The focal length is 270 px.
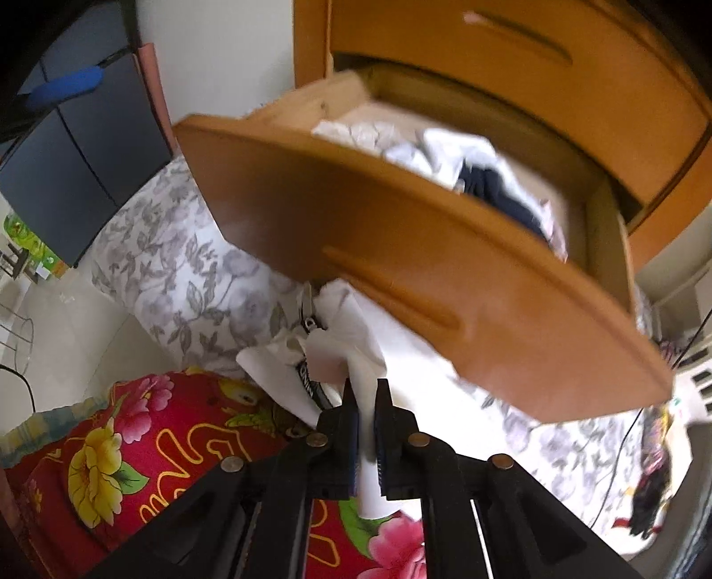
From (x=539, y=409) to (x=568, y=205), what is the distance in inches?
10.48

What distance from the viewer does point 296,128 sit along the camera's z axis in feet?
0.758

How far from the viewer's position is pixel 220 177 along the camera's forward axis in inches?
6.24

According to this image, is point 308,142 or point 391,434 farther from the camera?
point 308,142

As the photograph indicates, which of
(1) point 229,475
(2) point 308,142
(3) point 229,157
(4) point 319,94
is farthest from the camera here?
(4) point 319,94

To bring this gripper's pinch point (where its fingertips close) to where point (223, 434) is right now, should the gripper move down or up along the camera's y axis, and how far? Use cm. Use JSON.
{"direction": "down", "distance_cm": 4.7}

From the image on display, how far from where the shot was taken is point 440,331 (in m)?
0.176

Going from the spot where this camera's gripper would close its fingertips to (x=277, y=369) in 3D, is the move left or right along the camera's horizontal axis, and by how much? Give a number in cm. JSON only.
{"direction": "left", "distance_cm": 6.1}

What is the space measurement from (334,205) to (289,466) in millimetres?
116

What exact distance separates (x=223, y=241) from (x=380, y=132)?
0.301 m

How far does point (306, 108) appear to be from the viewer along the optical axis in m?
0.222

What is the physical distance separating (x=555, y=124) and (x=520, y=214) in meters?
0.117

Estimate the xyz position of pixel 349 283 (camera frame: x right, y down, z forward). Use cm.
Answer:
(-0.8, -2.1, 18.9)

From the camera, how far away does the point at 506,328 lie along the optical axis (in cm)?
13.2

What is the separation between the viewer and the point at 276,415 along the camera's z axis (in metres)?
0.206

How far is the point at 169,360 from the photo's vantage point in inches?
12.58

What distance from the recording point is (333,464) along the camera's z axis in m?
0.071

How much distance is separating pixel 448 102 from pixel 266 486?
16.87 inches

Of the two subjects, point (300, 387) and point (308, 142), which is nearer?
point (308, 142)

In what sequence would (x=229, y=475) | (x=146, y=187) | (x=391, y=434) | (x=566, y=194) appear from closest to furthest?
(x=229, y=475) → (x=391, y=434) → (x=566, y=194) → (x=146, y=187)

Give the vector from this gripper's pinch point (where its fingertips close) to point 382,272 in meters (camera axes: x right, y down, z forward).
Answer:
(0.011, -0.061, 0.029)

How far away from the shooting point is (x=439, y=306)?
15.3cm

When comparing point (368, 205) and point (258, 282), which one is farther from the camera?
point (258, 282)

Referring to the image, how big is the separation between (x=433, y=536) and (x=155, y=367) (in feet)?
1.383

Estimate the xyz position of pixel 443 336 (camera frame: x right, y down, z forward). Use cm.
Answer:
(5.6, 1.5, 17.8)

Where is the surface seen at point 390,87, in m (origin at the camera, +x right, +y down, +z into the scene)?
(0.044, -0.332, 0.296)

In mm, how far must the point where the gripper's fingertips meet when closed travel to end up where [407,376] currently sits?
40
